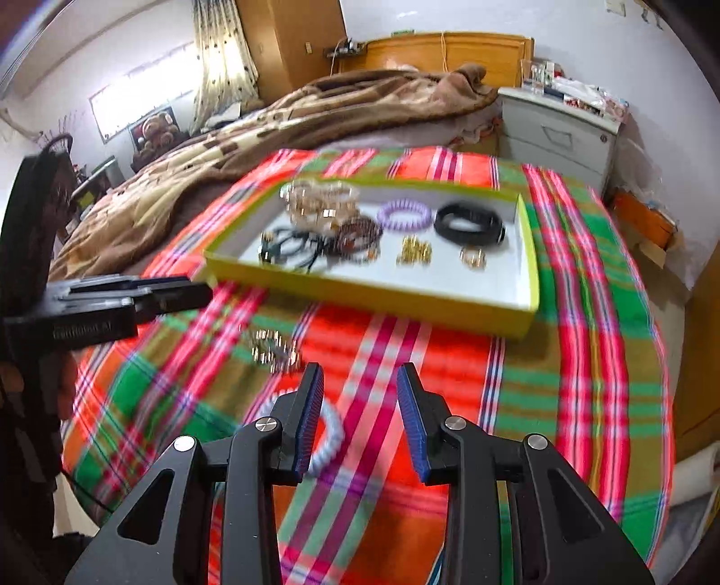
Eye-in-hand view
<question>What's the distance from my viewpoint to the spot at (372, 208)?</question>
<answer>Close to 28.4 centimeters.</answer>
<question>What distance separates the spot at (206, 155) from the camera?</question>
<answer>Close to 76.1 centimeters.</answer>
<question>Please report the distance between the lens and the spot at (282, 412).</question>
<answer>8.4 centimeters from the camera.</answer>
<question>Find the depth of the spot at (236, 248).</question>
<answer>The camera is 27.0 centimeters from the spot at (236, 248).</answer>
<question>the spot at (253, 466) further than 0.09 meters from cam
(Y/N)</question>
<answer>N</answer>
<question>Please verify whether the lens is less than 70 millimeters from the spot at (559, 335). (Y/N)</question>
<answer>N</answer>
